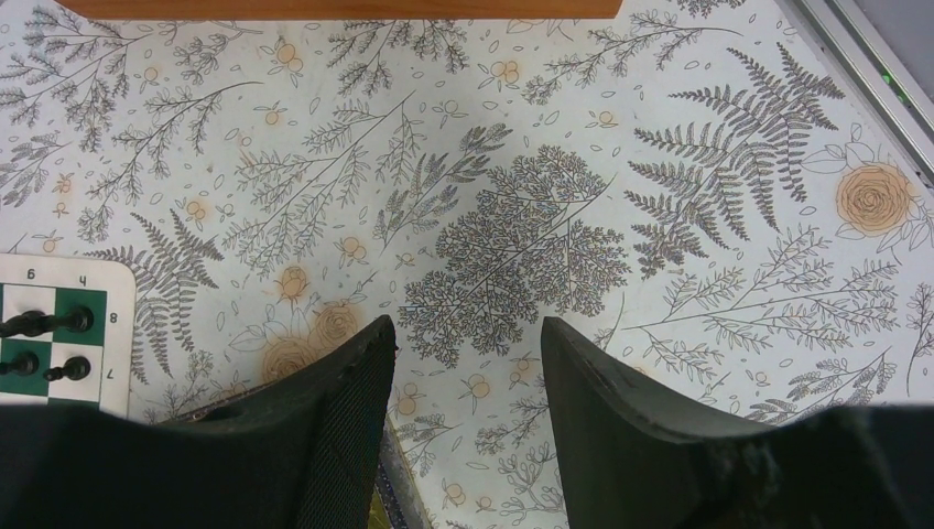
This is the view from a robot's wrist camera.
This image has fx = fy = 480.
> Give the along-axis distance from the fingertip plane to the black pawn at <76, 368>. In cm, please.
6.6cm
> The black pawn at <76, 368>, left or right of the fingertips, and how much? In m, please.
left 0.258m
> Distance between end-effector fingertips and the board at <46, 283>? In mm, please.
331mm
